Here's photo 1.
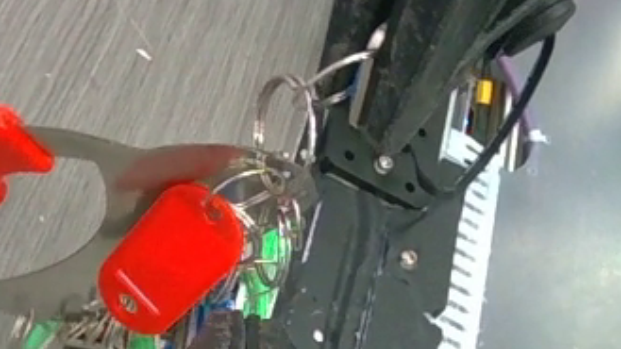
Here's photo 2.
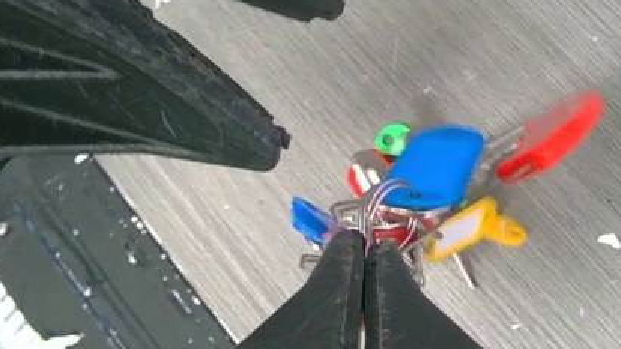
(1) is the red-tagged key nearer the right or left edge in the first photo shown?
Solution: left
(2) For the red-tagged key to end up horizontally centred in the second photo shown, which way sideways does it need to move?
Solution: left
